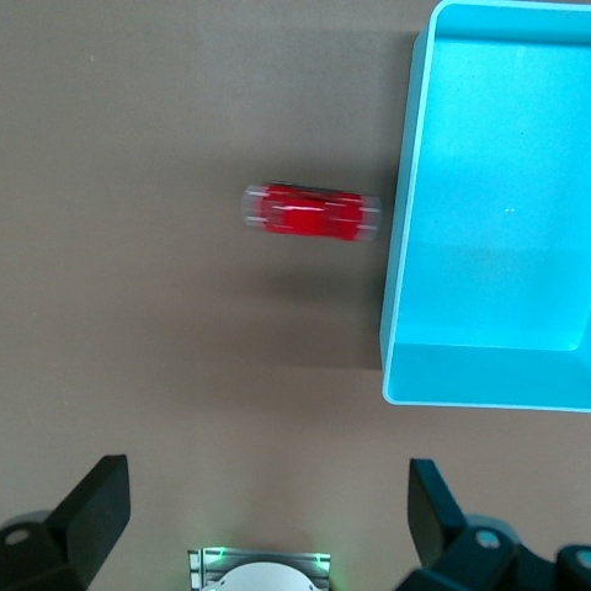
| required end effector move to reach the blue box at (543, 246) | right by 25.4 cm; up by 7.4 cm; forward by 32.1 cm |
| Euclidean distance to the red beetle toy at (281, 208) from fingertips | 30.2 cm |
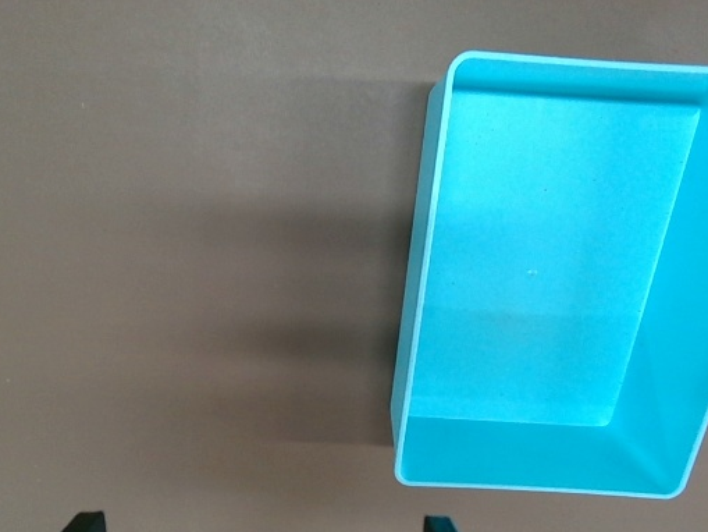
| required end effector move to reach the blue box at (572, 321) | right by 26.1 cm; up by 3.3 cm; forward by 33.6 cm |
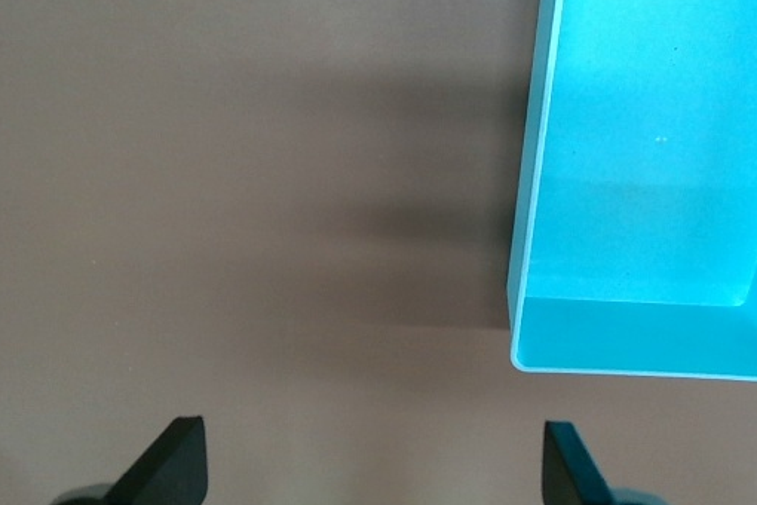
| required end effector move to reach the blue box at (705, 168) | right by 25.5 cm; up by 7.1 cm; forward by 32.3 cm |
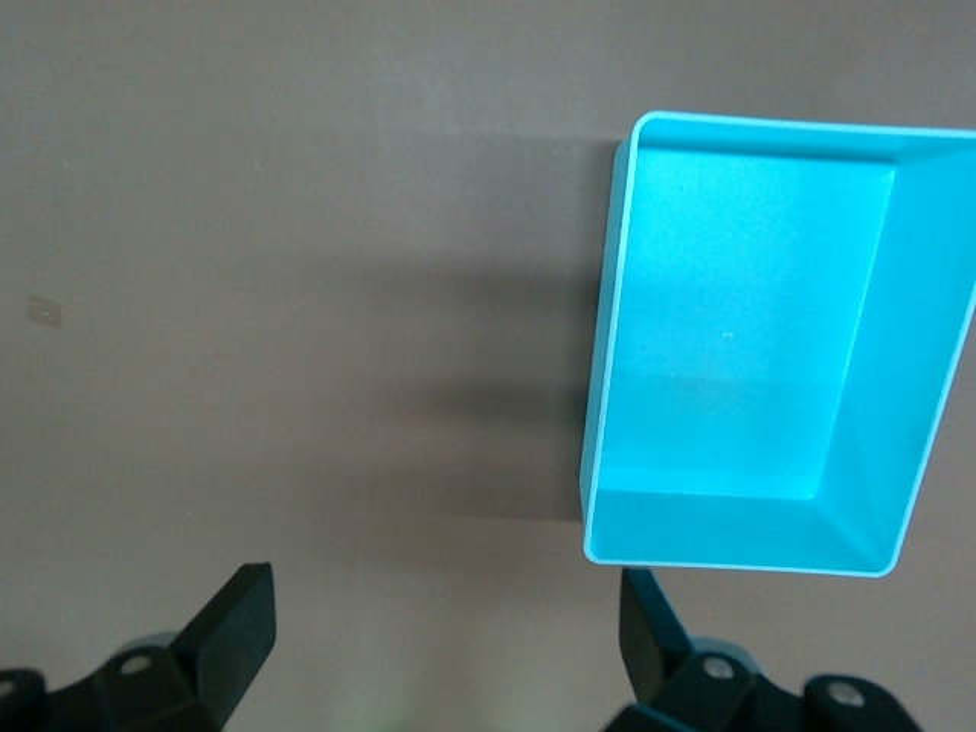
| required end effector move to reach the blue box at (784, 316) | right by 26.1 cm; up by 6.5 cm; forward by 33.8 cm |
